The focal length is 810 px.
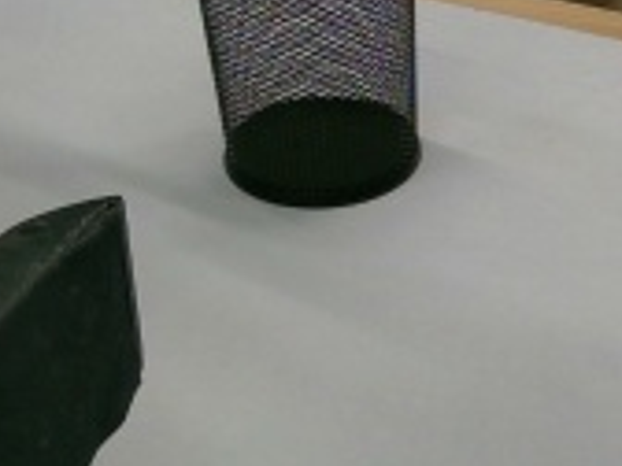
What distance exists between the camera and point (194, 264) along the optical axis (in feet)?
0.963

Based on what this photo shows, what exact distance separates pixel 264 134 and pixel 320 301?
7.1 cm

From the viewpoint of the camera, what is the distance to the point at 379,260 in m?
0.287

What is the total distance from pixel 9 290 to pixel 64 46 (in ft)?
1.379

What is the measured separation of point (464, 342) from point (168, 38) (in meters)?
0.287

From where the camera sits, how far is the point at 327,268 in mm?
286

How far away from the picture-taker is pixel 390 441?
222mm

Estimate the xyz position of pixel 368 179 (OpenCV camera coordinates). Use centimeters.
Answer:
(2.3, -2.1, 31.5)

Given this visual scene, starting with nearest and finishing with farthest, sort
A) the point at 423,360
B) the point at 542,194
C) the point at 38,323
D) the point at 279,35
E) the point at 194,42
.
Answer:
the point at 38,323 → the point at 423,360 → the point at 279,35 → the point at 542,194 → the point at 194,42

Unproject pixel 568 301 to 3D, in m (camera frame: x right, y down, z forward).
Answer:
(0.086, 0.023, 0.260)

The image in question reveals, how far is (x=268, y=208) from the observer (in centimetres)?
31.8

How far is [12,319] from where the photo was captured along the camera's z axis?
0.072 meters

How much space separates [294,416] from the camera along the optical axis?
23.3 cm

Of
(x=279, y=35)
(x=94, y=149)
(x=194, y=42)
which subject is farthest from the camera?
(x=194, y=42)

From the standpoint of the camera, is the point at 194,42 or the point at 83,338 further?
the point at 194,42

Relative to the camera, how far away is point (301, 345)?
0.838 feet

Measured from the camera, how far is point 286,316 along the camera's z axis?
0.268 m

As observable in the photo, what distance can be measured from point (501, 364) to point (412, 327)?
1.24 inches

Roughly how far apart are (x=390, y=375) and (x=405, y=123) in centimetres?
11.5

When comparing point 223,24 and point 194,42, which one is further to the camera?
point 194,42

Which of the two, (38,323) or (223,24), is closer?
(38,323)

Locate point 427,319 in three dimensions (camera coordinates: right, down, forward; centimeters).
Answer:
(3.8, 2.8, 26.0)

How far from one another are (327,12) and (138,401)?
13.6cm
